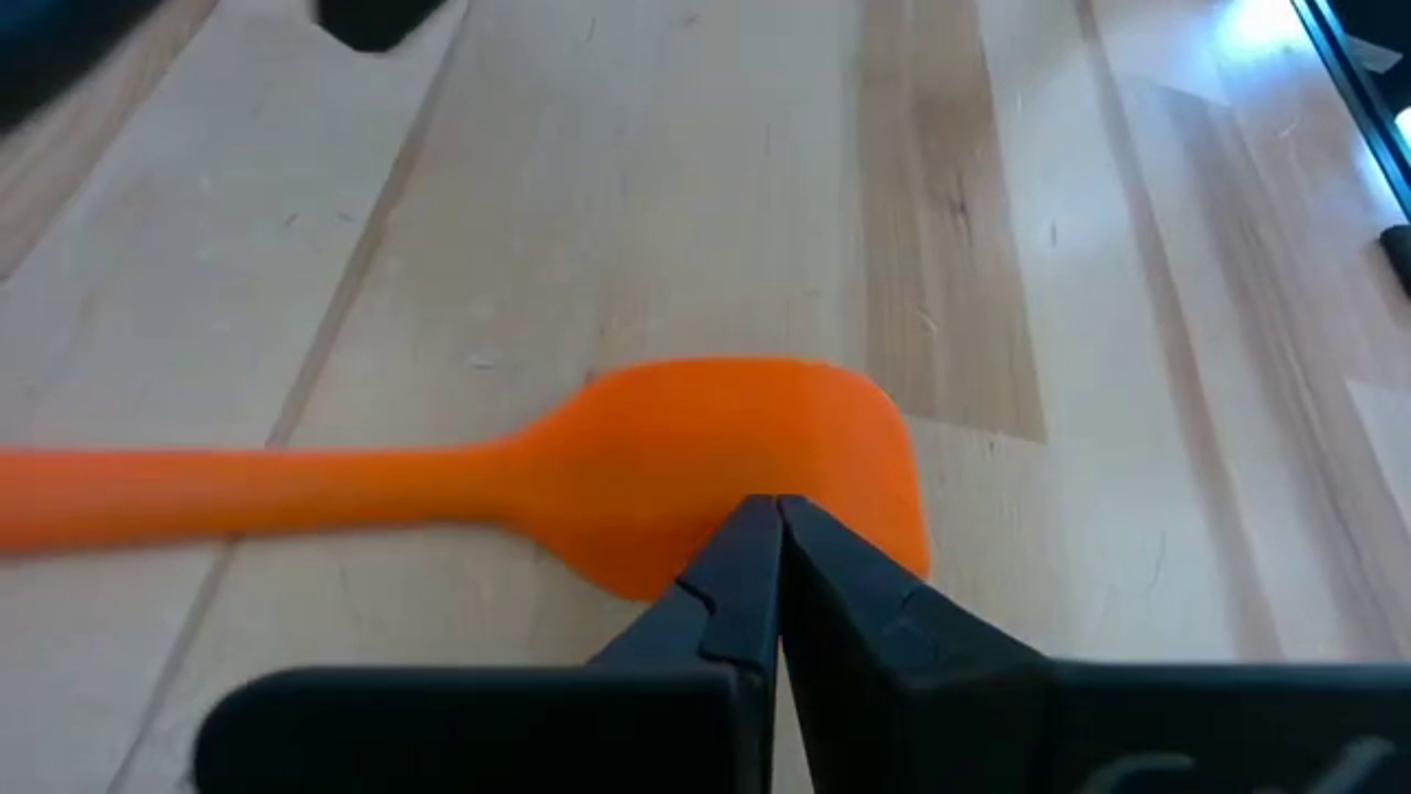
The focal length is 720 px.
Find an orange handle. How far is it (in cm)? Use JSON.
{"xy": [80, 497], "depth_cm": 8.9}
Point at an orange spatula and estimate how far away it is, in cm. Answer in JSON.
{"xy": [620, 477], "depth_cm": 10.5}
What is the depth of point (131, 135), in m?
0.117
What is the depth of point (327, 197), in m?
0.121
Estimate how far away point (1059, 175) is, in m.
0.173
